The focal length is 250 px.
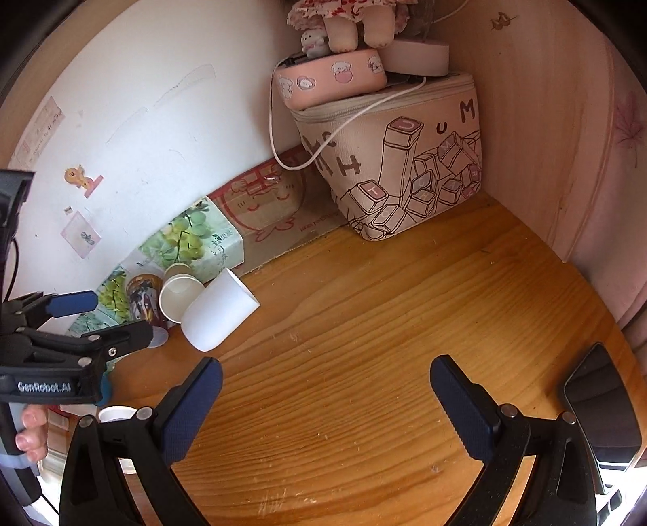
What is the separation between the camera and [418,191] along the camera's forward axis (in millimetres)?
253

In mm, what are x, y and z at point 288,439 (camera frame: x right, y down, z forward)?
(-36, 143, 199)

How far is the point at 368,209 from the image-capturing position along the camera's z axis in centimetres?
25.5

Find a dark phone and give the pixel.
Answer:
(602, 408)

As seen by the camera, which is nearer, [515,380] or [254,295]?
[515,380]

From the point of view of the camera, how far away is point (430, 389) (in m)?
0.186

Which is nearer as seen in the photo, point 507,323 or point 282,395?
point 507,323

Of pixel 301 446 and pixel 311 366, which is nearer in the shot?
pixel 301 446

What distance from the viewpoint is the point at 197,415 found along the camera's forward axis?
3.11 inches

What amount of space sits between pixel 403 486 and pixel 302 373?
145 mm

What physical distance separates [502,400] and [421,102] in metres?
0.271

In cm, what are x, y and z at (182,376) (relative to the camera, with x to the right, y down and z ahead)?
(-19.9, 12.4, 28.3)

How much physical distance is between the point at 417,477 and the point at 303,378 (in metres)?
0.143

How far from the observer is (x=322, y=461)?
178mm

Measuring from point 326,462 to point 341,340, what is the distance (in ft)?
0.393

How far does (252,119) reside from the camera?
0.268 m

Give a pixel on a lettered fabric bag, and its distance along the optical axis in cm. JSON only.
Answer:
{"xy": [404, 174], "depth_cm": 23.5}

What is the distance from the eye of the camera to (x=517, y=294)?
7.80 inches

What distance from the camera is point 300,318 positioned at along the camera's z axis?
27.3 centimetres
